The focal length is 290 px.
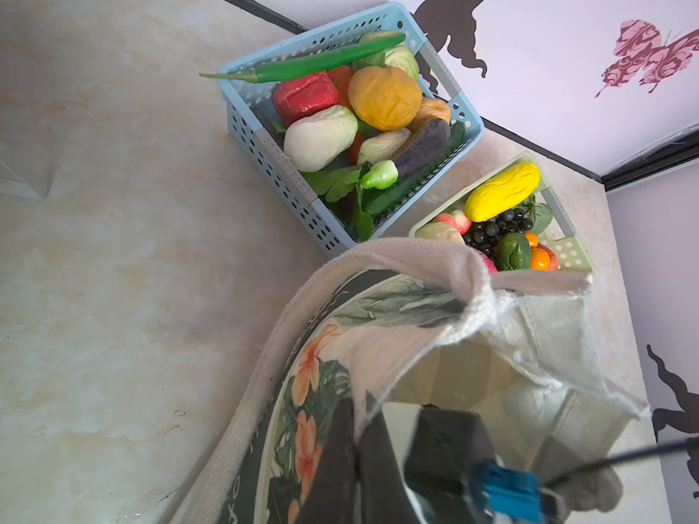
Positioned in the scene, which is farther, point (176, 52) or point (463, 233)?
point (463, 233)

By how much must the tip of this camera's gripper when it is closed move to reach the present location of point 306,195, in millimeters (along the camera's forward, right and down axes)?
(176, -41, -106)

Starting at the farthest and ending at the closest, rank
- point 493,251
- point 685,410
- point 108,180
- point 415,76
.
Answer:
point 685,410, point 493,251, point 415,76, point 108,180

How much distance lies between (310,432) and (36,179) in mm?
328

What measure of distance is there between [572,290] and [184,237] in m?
0.32

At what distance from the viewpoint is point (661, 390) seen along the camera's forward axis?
0.61 m

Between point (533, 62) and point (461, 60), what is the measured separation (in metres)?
0.12

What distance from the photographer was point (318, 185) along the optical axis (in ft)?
1.00

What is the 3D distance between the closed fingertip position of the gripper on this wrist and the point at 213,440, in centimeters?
24.5

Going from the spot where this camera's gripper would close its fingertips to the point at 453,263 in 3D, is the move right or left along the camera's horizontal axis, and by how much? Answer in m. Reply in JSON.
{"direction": "right", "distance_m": 0.034}

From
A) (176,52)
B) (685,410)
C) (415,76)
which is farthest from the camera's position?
(685,410)

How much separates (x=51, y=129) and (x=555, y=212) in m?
0.63

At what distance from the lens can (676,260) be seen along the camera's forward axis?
61.2 centimetres

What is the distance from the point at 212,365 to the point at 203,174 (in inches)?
7.37

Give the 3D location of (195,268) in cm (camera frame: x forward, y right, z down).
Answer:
(29.8, -15.6, 0.5)

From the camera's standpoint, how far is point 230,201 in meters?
0.33

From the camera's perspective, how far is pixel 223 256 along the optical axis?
312mm

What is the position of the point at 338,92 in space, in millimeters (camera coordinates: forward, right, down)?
(345, -13, -192)

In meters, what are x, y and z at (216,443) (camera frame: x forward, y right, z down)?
(0.278, -0.122, 0.155)

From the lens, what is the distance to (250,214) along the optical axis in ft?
1.09

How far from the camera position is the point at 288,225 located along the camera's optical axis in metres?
0.35

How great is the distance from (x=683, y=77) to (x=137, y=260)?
877mm

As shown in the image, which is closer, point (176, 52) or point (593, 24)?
point (176, 52)

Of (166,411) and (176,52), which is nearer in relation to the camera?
(166,411)

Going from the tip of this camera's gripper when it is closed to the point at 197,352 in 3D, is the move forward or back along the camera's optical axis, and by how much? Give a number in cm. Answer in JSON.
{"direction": "forward", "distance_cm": 18.9}

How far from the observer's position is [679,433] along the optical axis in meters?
0.58

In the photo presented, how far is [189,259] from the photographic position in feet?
0.98
